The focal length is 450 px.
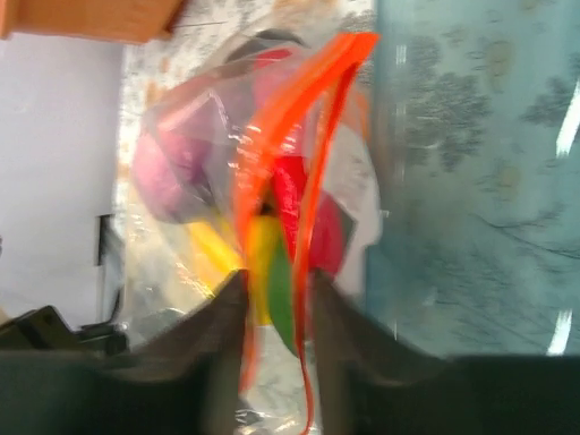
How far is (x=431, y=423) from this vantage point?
39 millimetres

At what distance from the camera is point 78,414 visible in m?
0.04

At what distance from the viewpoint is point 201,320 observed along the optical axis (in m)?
0.10

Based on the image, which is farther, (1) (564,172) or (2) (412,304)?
(2) (412,304)

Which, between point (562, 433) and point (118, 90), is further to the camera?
point (118, 90)

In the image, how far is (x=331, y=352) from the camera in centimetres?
8.6

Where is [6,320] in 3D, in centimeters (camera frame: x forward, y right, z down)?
(24.9, -16.2, 5.9)

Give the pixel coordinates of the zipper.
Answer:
[258, 147]

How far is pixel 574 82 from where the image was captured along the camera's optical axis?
189 mm

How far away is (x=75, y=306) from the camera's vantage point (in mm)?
779

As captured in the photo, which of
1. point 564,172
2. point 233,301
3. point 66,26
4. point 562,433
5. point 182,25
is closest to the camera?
point 562,433

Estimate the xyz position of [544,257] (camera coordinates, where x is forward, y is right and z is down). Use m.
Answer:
(0.202, 0.115, 0.018)

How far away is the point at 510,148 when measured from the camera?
8.33 inches

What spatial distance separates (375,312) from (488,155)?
0.388ft

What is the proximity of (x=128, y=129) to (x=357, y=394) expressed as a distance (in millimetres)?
639

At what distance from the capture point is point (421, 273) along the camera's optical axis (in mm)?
254

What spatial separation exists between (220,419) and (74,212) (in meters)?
0.71

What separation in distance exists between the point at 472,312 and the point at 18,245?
685 mm
